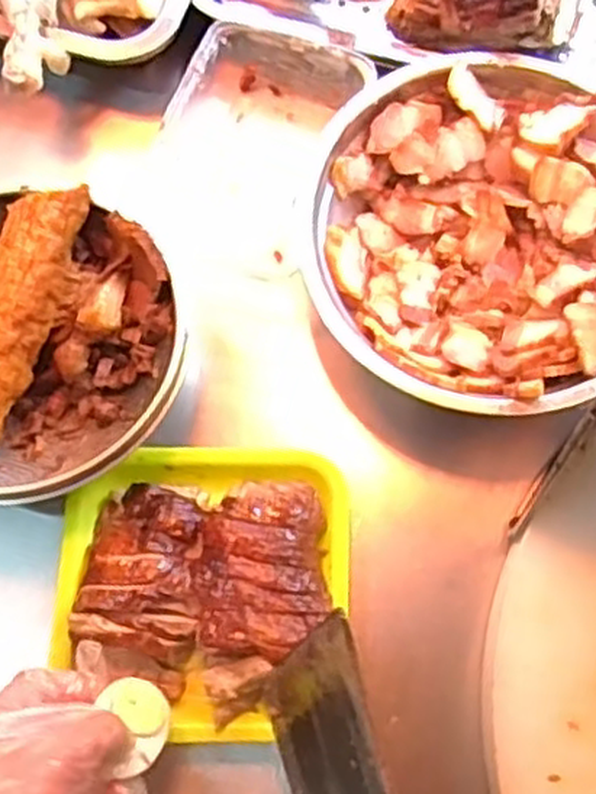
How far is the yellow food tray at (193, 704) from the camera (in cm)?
46.0
